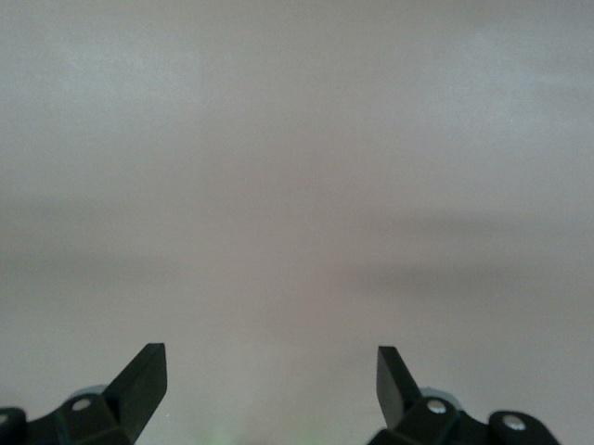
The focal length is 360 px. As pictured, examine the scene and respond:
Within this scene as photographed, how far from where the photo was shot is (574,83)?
1.531 feet

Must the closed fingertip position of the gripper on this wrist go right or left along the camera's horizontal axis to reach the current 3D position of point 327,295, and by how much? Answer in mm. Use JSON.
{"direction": "right", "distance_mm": 52}

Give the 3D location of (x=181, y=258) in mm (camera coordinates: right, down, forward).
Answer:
(-172, 50, 524)

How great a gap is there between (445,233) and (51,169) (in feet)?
1.851

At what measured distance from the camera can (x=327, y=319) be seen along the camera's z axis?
0.544 meters

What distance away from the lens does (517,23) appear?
452mm

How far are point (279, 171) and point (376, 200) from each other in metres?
0.140

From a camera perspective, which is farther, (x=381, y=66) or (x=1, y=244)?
(x=1, y=244)

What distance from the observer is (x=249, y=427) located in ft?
1.936

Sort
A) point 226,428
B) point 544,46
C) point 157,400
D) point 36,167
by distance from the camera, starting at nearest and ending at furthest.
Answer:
1. point 157,400
2. point 544,46
3. point 36,167
4. point 226,428

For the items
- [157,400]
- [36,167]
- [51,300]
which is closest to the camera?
[157,400]

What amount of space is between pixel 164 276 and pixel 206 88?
0.275m

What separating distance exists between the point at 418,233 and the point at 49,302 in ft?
1.844

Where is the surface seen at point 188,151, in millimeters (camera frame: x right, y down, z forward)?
(-151, -99, 491)

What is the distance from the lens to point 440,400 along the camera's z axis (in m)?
0.106

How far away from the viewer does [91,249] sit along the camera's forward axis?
52.3cm

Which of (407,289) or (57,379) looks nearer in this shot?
(407,289)

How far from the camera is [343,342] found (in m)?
0.552

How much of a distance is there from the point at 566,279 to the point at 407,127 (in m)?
0.329

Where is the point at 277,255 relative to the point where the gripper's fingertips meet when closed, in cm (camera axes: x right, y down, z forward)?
(-2.0, -1.4, 35.9)

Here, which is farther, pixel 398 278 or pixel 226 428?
pixel 226 428

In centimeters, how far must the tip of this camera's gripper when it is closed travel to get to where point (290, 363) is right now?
42.9

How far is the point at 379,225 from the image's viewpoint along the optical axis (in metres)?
0.511

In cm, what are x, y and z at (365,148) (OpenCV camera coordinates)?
(9.0, -10.2, 48.9)

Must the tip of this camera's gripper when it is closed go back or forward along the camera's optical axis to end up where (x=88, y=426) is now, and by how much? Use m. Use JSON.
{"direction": "back", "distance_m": 0.067}

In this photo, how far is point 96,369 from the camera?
0.567 metres

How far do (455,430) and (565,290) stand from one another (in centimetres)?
55.7
